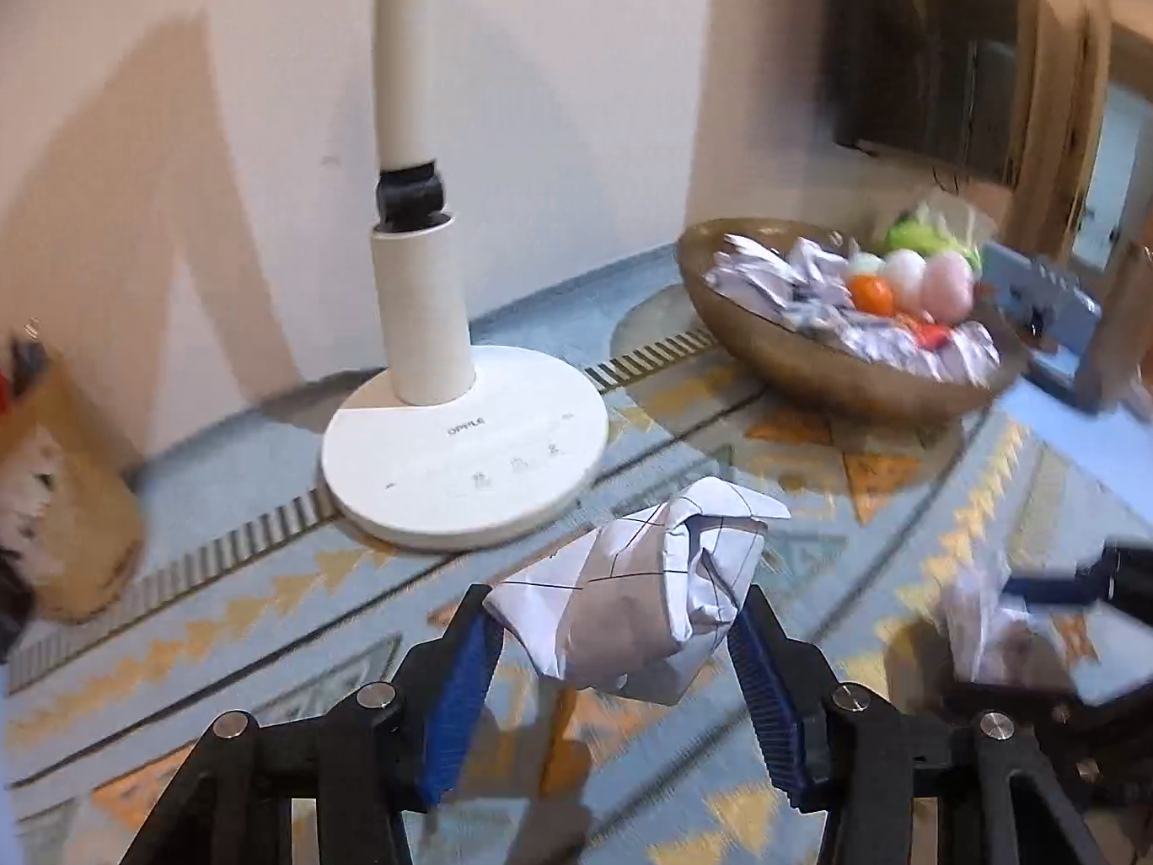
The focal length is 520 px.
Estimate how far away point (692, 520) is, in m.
0.109
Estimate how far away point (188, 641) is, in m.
0.169
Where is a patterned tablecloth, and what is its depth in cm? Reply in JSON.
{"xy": [785, 845], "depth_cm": 13.3}
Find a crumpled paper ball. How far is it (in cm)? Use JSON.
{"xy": [646, 592], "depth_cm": 10.0}
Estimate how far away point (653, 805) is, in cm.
14.7
